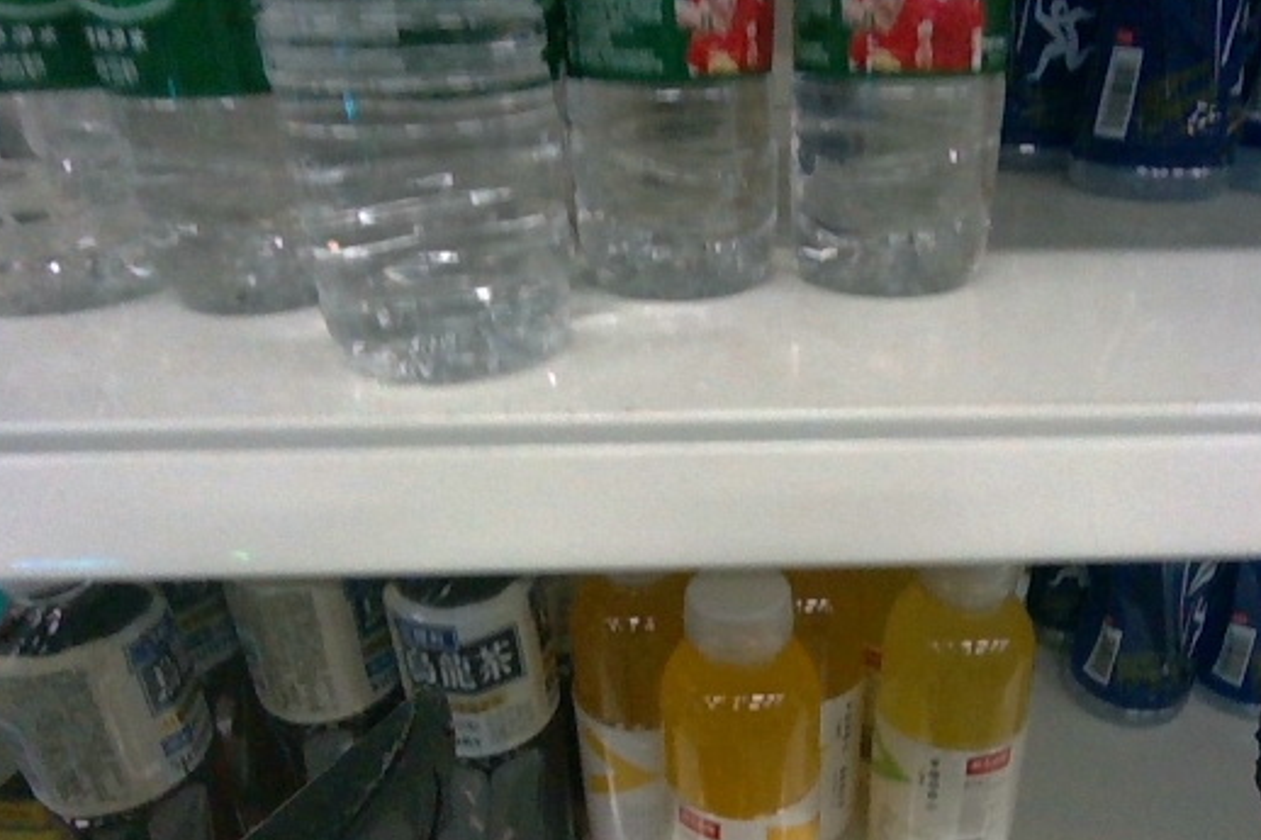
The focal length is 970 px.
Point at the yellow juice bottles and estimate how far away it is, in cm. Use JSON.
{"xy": [743, 787], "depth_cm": 36.6}
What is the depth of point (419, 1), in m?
0.20
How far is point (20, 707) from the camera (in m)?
0.35
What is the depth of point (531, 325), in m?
0.24
